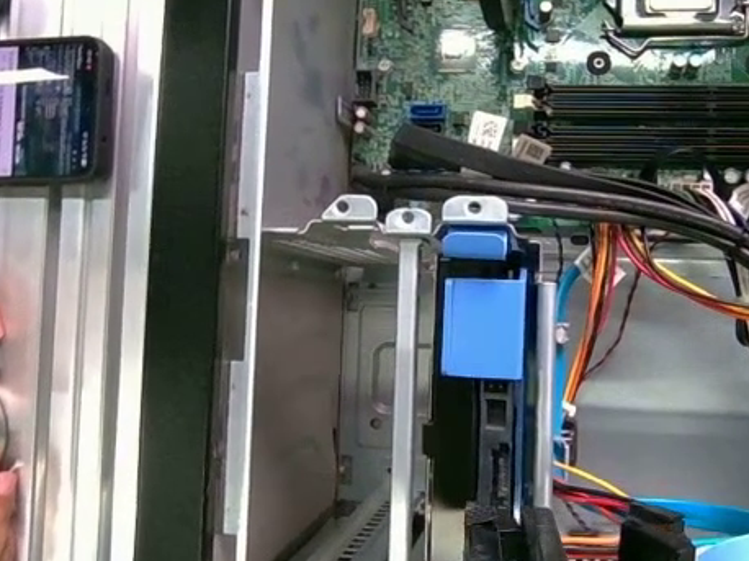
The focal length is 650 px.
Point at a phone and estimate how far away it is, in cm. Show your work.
Pixel: (33, 98)
Edges: (31, 40), (31, 184)
Size in the image = 184 - 40 = 144 px
Real size: about 8.0 cm
Depth = focal length * real size / size in the image = 650 * 8.0 / 144 = 36.1 cm
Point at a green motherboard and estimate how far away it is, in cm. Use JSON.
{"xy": [429, 48], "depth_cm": 32.4}
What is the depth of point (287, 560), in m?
0.238
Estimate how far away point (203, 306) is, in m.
0.163
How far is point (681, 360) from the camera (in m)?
0.319
